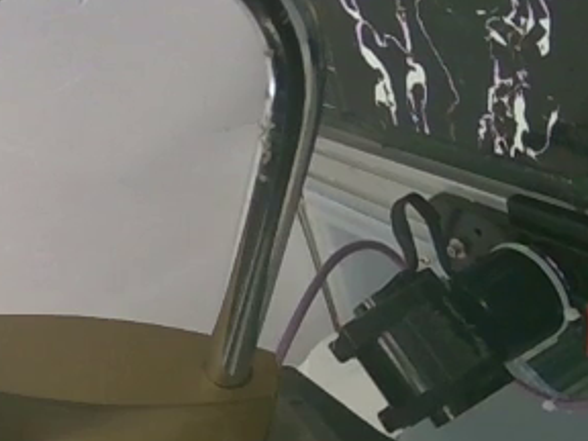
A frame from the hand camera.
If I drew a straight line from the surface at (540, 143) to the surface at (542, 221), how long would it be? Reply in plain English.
It comes to 53 mm.
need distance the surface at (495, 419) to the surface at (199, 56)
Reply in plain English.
It's about 388 mm.
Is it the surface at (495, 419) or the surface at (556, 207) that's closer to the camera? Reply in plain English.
It's the surface at (556, 207).
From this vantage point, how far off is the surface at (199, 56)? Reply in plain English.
The depth is 778 mm.
